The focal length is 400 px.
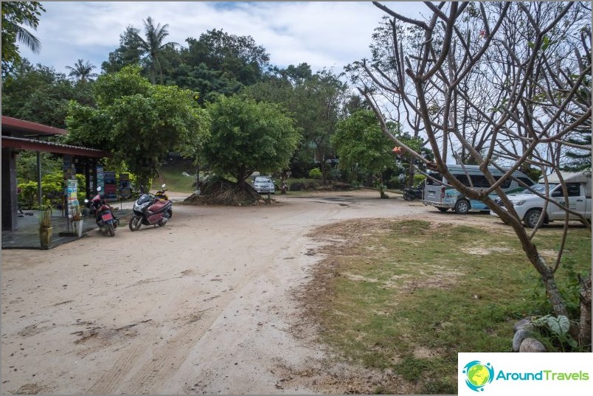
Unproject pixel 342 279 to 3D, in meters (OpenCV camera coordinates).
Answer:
(0.72, 1.26, 6.25)

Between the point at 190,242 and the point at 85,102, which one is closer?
the point at 190,242

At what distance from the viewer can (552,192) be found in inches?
484

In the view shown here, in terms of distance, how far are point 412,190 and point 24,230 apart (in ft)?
66.9

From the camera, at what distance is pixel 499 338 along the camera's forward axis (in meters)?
3.85

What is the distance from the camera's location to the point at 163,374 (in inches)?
134

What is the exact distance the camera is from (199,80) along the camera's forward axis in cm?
4228

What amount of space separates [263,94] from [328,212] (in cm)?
2091

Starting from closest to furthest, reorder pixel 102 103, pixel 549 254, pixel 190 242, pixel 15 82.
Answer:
pixel 549 254 < pixel 190 242 < pixel 102 103 < pixel 15 82

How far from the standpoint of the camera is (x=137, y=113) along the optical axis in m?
13.2

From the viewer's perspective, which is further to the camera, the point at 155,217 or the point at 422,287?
the point at 155,217

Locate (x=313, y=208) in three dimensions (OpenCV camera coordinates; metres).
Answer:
(0.82, 0.51, 19.75)

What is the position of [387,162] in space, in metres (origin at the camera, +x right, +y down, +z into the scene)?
(5.89, -2.29, 25.97)

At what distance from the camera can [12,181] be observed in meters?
11.2

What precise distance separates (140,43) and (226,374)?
146ft

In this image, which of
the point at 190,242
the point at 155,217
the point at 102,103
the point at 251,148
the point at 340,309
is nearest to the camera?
the point at 340,309

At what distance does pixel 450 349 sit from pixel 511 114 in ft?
7.10

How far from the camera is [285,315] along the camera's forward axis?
475cm

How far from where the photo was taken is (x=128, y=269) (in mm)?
7262

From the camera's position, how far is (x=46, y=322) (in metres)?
4.67

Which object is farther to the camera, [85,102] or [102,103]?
[85,102]

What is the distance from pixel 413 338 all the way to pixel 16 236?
10.5m

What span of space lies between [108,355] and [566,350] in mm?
3998
